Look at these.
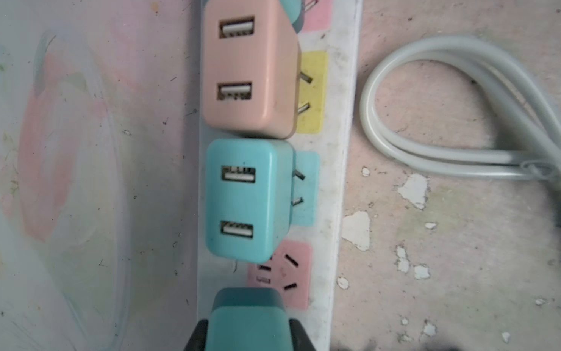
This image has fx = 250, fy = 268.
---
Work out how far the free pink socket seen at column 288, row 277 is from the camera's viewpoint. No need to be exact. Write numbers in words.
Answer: Thirteen centimetres.
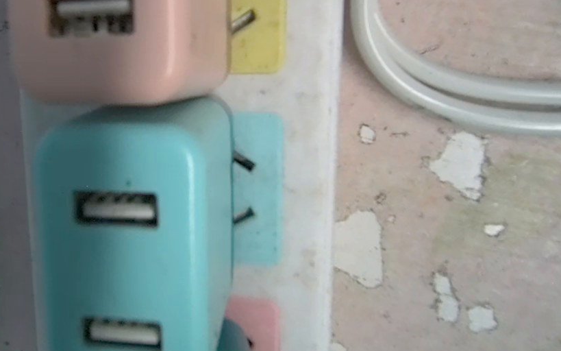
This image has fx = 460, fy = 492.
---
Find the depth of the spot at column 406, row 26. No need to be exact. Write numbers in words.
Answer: Thirteen centimetres.
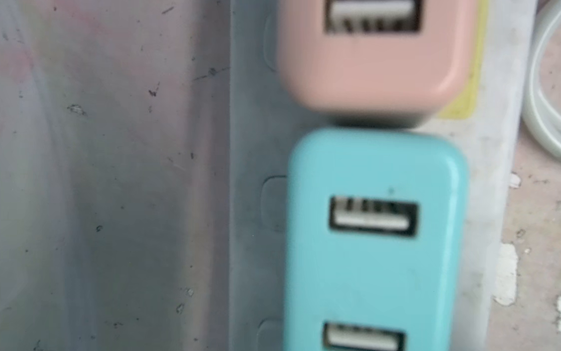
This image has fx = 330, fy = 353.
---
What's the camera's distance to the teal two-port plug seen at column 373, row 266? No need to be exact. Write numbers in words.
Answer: Five centimetres.
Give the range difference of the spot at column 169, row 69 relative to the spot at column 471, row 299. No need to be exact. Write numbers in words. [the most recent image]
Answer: Five centimetres.
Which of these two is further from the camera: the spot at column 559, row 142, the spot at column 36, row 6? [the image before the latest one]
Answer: The spot at column 559, row 142.
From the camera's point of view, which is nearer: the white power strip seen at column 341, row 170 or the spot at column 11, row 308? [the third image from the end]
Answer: The white power strip seen at column 341, row 170.
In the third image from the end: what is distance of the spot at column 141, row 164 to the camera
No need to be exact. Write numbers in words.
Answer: Nineteen centimetres.
